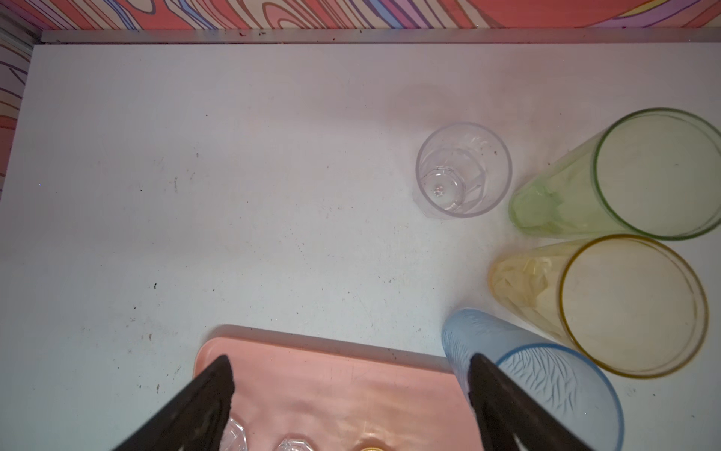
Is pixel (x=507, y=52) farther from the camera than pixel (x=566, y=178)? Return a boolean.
true
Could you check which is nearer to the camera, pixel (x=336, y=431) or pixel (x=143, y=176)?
pixel (x=336, y=431)
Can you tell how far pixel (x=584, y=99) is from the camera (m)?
about 0.315 m
